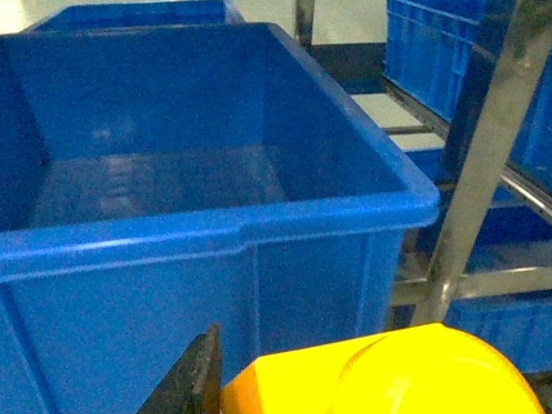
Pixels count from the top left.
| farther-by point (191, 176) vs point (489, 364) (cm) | 62.2 |
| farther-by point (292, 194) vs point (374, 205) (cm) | 32.8 |
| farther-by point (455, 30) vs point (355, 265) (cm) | 53.1 |
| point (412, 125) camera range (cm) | 101.6 |
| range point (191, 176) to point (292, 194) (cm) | 15.2 |
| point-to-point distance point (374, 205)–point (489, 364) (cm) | 22.1 |
